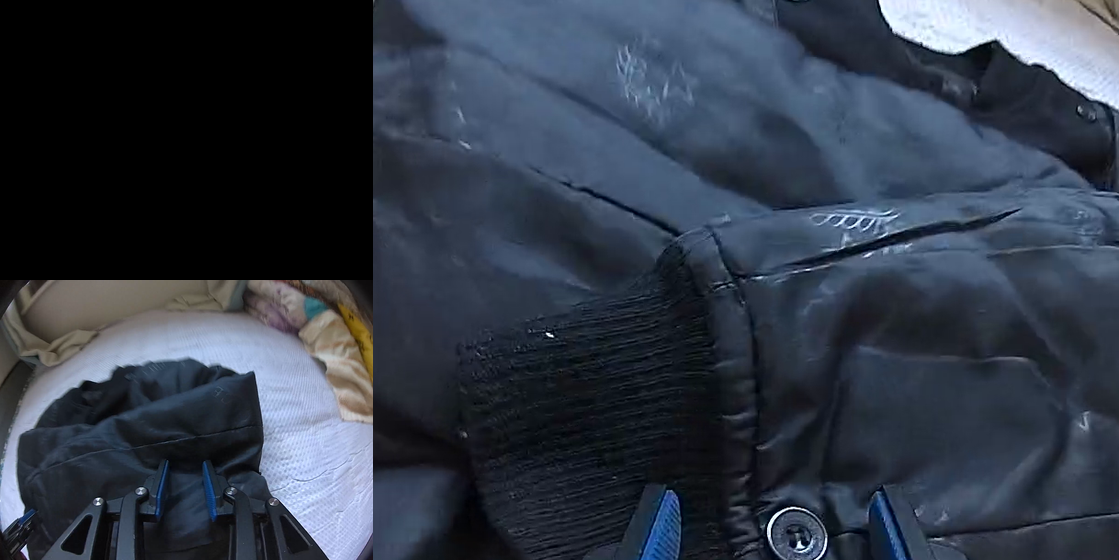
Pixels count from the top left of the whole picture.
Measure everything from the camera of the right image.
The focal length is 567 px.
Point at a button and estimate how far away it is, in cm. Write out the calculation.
Pixel: (795, 536)
Endpoints: (770, 551), (822, 525)
Size in pixels = √((822 - 770)² + (551 - 525)²) = 58 px
Actual size ≈ 1.2 cm
Depth = focal length · actual size / size in pixels = 567 · 1.2 / 58 = 11.7 cm
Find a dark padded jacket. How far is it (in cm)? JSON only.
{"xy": [695, 174], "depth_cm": 14.5}
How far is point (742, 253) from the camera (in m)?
0.11
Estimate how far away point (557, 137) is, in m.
0.12
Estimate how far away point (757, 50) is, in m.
0.17
